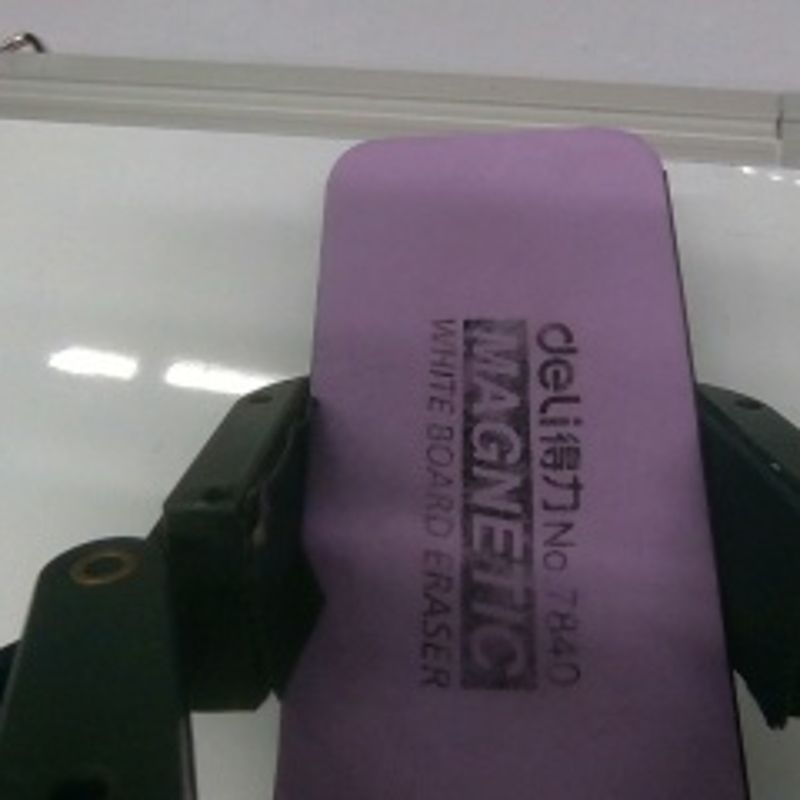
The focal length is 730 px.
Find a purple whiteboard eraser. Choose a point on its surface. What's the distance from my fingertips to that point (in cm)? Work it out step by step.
Where the fingertips would meet: pixel (479, 441), depth ≈ 11.2 cm
Purple whiteboard eraser: pixel (515, 675), depth ≈ 7.6 cm
Forward = object depth − fingertip depth = 7.6 − 11.2 = -3.6 cm
Right of the fingertips ≈ 0.1 cm
Down from the fingertips ≈ 2.2 cm
Distance = √(forward² + right² + down²) = √((-3.6)² + 0.1² + 2.2²) = 4.2 cm
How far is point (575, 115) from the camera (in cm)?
14.5
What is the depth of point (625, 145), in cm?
9.5
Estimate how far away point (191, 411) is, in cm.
12.8
